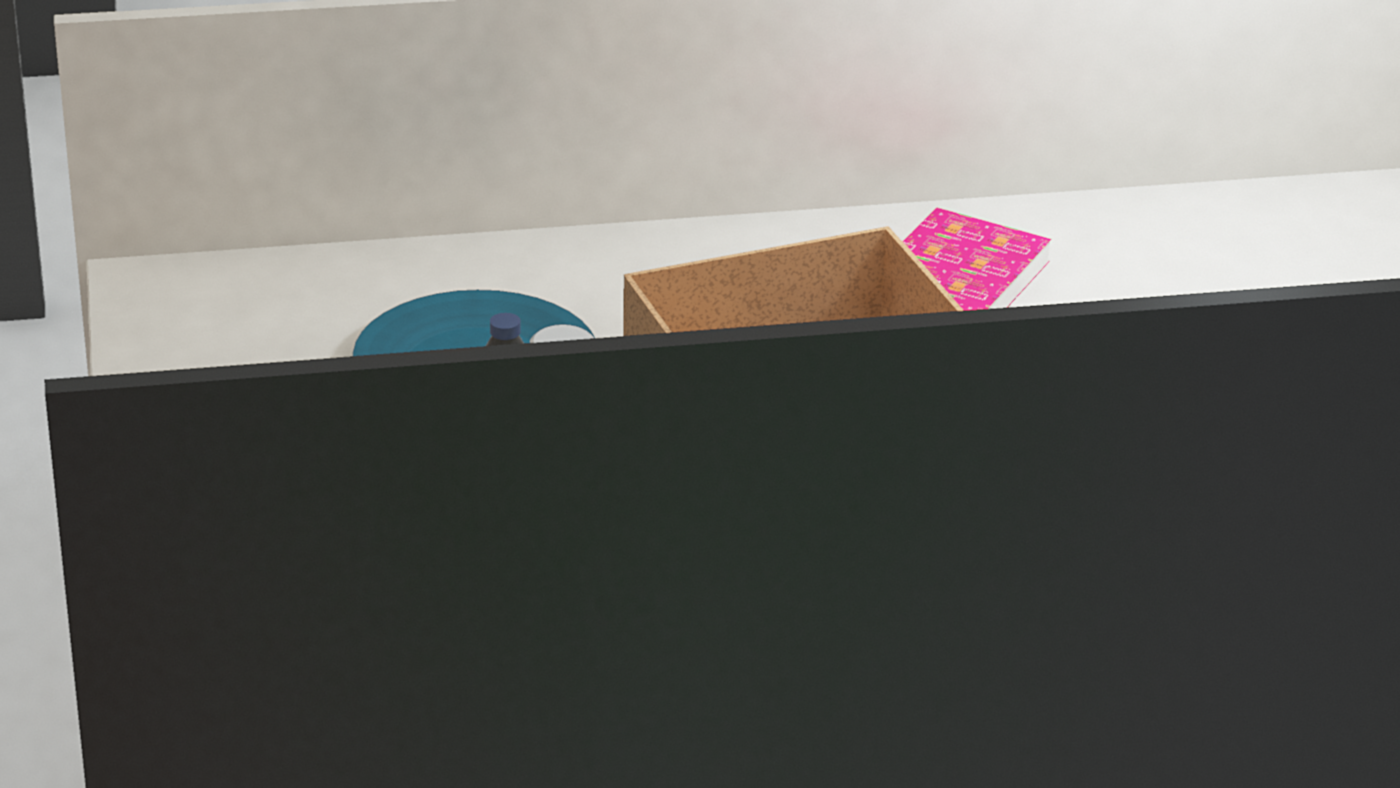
Operator: Give the depth of the spot at [922, 281] relative to the camera.
Robot: 11.2ft
Operator: Estimate how far from the lens the spot at [147, 530] is.
Robot: 8.3ft
Operator: Which lies at a shorter distance from the camera: the spot at [372, 490] or the spot at [434, 326]?
Robot: the spot at [372, 490]
